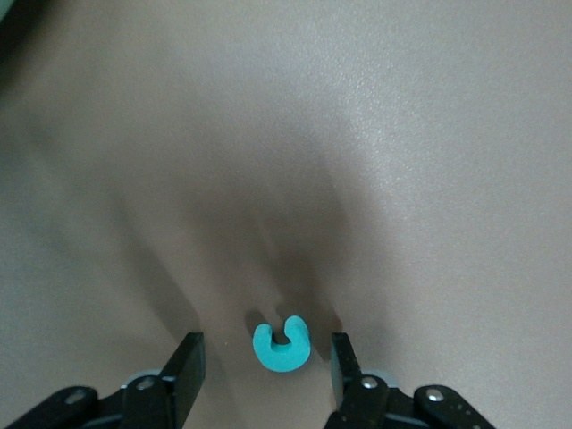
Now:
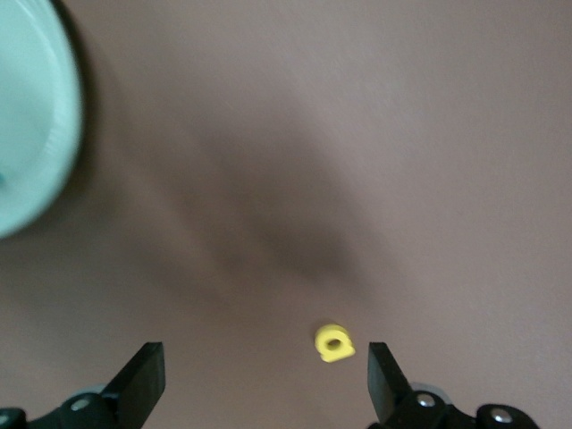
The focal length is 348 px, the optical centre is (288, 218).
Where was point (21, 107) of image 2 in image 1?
out of view
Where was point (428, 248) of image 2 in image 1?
[549, 298]
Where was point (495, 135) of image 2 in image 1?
out of view
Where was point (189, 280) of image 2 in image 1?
[153, 267]
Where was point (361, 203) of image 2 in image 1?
[464, 201]
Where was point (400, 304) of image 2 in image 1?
[480, 378]
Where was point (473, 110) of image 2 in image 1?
out of view
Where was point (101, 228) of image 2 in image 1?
[27, 148]
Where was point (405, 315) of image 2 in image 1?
[483, 397]
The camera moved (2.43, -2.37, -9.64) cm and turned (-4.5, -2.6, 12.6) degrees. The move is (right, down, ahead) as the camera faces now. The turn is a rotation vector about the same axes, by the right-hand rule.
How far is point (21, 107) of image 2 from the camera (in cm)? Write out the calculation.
Same point in image 1: out of view, so can't triangulate
Estimated depth ~ 21.8 cm
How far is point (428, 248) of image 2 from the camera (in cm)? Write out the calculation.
Same point in image 1: (549, 298)
Lens distortion: small
Without the rotation = (549, 298) rotated by (4.5, 2.6, -12.6) degrees = (581, 210)
Shift in x = 581 - 428 = 153 px
Pixels from centre = 581 - 288 = 293 px
Depth = (focal length * move right - pixels from centre * move ahead) / shift = (348 * 2.43 - 293 * (-9.64)) / 153 = (845.64 - (-2824.52)) / 153 = 3670.16 / 153 = 24.0 cm
